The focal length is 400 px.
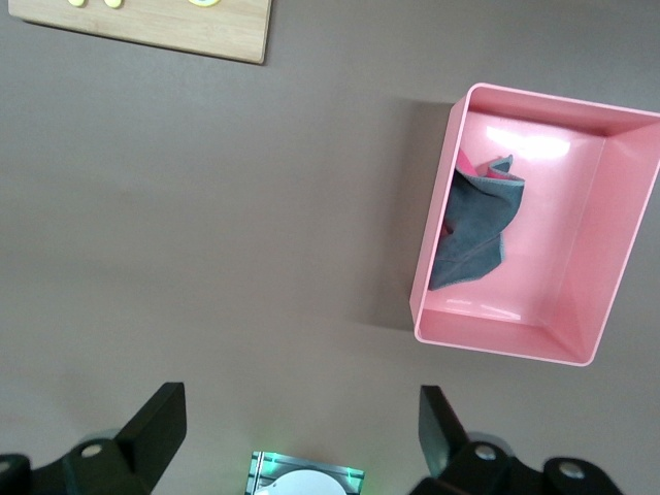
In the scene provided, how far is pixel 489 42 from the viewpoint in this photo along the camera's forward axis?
0.53m

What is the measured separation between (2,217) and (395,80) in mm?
605

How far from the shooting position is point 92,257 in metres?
0.60

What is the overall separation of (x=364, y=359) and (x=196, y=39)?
1.693ft

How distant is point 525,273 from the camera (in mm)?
596

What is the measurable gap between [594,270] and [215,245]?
53.1cm

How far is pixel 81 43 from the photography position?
0.53 metres

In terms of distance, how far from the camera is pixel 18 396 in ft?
2.15

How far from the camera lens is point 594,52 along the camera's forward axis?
1.723 feet

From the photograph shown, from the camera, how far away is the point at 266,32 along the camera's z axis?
0.52 metres

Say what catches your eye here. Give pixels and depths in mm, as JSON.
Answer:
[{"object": "bin", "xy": [528, 140], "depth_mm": 552}]

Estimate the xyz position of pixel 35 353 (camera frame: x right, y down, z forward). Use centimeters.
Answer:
(-48.0, 16.8, 63.8)

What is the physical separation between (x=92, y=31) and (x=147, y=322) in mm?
415

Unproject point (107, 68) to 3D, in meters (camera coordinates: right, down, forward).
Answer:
(-0.307, -0.246, 0.539)

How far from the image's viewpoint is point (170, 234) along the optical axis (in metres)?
0.59

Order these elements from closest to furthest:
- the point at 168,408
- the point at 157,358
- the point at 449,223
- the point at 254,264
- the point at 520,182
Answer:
the point at 168,408
the point at 520,182
the point at 449,223
the point at 254,264
the point at 157,358

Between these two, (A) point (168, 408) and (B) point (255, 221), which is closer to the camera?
(A) point (168, 408)

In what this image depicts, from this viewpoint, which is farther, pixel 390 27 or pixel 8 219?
pixel 8 219
